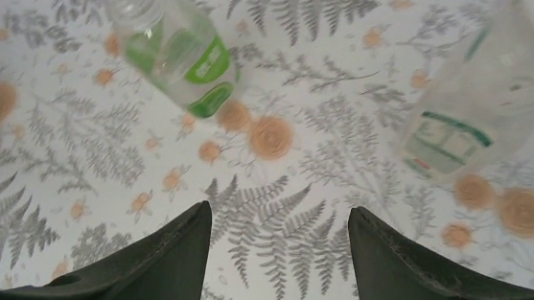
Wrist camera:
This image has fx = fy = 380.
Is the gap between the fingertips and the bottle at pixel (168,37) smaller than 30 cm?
yes
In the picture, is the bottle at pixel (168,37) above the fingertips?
yes
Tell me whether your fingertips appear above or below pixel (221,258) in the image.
above
